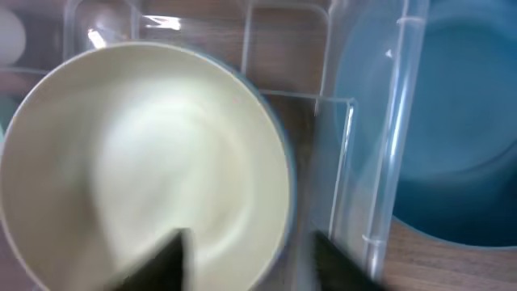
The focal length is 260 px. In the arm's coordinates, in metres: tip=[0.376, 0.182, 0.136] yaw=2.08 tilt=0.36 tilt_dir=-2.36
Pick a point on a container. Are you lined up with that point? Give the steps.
Container: pixel (280, 39)
Where the gripper would land: (273, 169)
Gap right in the image ≈ 0.005 m
Gap up in the image ≈ 0.116 m
Image right, in the arm's axes = (cos(yaw), sin(yaw)) = (cos(2.08), sin(2.08)) = (-0.487, 0.873)
Image up, in the arm's axes = (-sin(yaw), cos(yaw)) = (-0.873, -0.487)
Move = gap right × image right + gap up × image up = 0.005 × (-0.487, 0.873) + 0.116 × (-0.873, -0.487) = (-0.104, -0.052) m
New position = tip + move = (0.376, 0.182) + (-0.104, -0.052) = (0.272, 0.130) m
Distance to move = √((-0.104)² + (-0.052)²) = 0.116 m
Lined up (within 0.02 m)? 0.116 ≥ 0.02, so no
